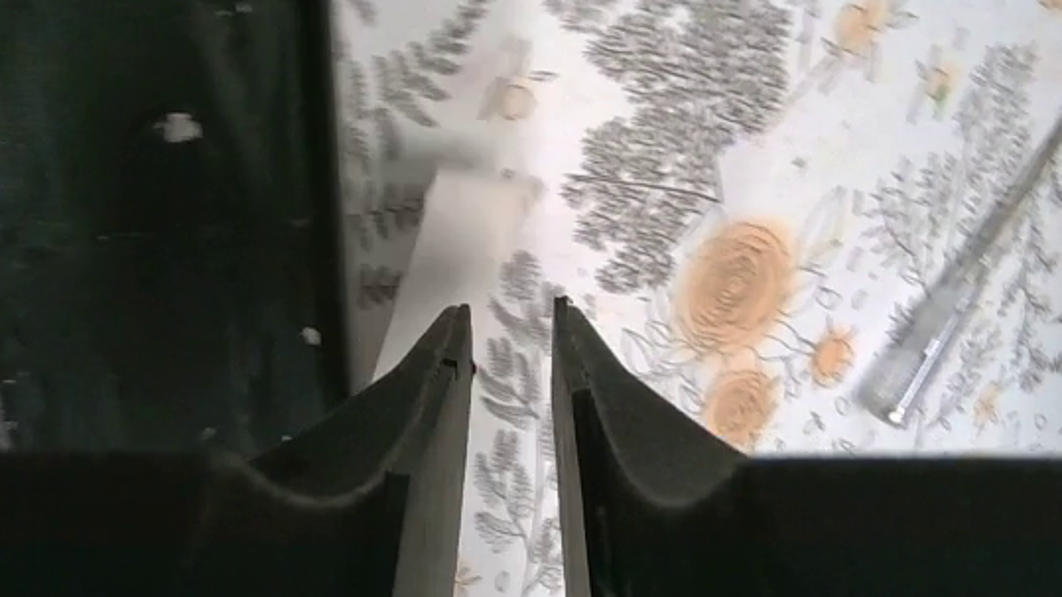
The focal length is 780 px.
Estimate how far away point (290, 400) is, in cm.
17.1
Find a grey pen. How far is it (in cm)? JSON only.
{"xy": [901, 373], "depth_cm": 26.7}
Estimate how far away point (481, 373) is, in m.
0.188
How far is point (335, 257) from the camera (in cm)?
16.4
